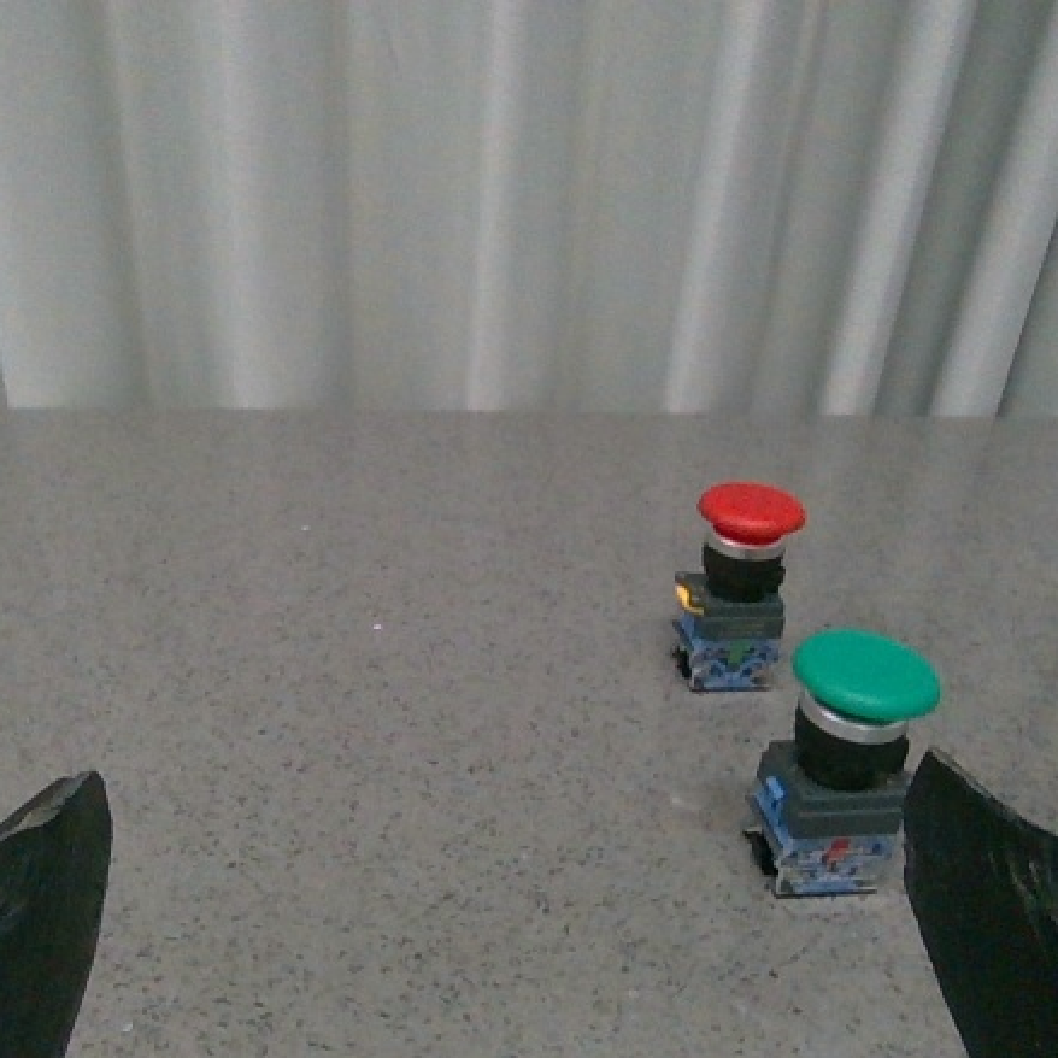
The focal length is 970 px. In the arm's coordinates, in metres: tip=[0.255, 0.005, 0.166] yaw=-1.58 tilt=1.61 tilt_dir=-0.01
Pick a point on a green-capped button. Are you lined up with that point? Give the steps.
Green-capped button: pixel (847, 757)
Where the gripper would land if lowered vertically: below the image
Error right in the image ≈ 0.115 m
Error up in the image ≈ 0.132 m
Image right, in the arm's axes = (cos(yaw), sin(yaw)) = (cos(-1.58), sin(-1.58)) = (-0.009, -1.000)
Image up, in the arm's axes = (-sin(yaw), cos(yaw)) = (1.000, -0.009)
Move = error right × image right + error up × image up = 0.115 × (-0.009, -1.000) + 0.132 × (1.000, -0.009) = (0.131, -0.116) m
Target = tip + move = (0.255, 0.005) + (0.131, -0.116) = (0.386, -0.111) m
Length of the move = √(0.131² + (-0.116)²) = 0.175 m
Lined up (within 0.02 m)? 0.175 ≥ 0.02, so no
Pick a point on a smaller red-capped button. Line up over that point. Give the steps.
Smaller red-capped button: pixel (738, 589)
Where the gripper would land if lowered vertically: below the image
Error right in the image ≈ 0.117 m
Error up in the image ≈ 0.237 m
Image right, in the arm's axes = (cos(yaw), sin(yaw)) = (cos(-1.58), sin(-1.58)) = (-0.009, -1.000)
Image up, in the arm's axes = (-sin(yaw), cos(yaw)) = (1.000, -0.009)
Move = error right × image right + error up × image up = 0.117 × (-0.009, -1.000) + 0.237 × (1.000, -0.009) = (0.236, -0.119) m
Target = tip + move = (0.255, 0.005) + (0.236, -0.119) = (0.491, -0.114) m
Length of the move = √(0.236² + (-0.119)²) = 0.264 m
Lined up already (within 0.02 m)? 0.264 ≥ 0.02, so no
